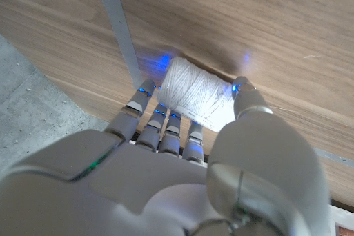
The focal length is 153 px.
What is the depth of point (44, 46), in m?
0.227
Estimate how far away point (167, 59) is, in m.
0.173
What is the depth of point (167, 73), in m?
0.137
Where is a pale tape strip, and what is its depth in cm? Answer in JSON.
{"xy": [121, 36], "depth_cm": 16.5}
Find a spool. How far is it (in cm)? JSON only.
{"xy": [190, 97], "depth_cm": 14.1}
